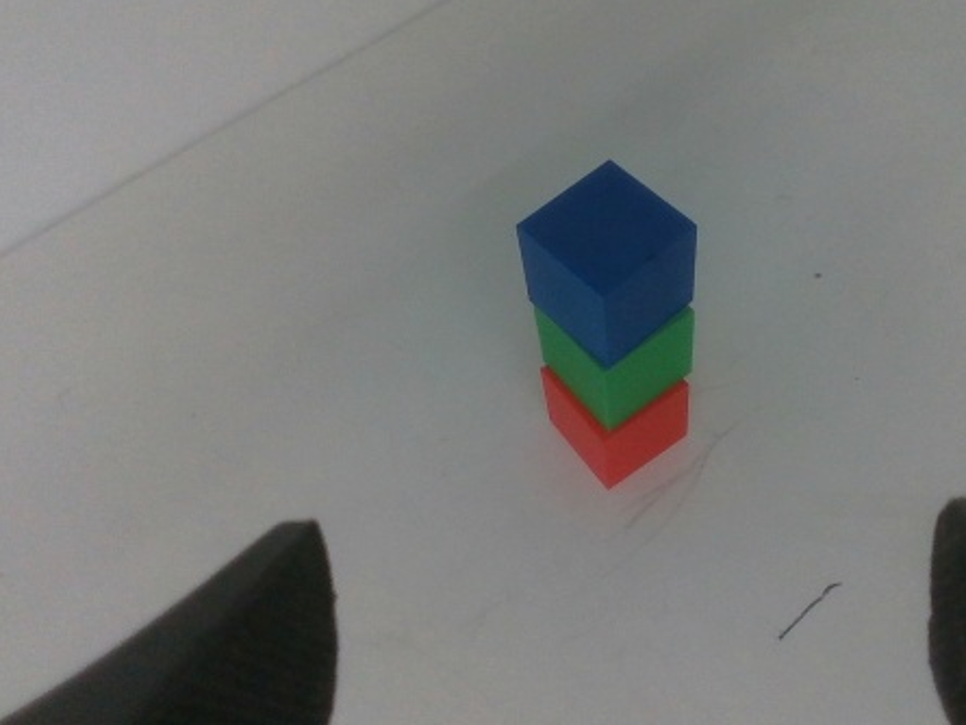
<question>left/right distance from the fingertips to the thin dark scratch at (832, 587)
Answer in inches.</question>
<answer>3.9in to the right, roughly.</answer>
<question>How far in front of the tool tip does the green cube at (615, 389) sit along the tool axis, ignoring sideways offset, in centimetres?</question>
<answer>Around 27.1cm forward.</answer>
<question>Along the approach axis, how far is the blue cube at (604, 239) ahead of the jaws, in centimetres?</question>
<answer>Something like 25.0cm.</answer>
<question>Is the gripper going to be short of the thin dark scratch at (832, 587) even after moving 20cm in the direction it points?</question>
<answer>yes</answer>
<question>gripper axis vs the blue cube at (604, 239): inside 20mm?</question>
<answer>no</answer>
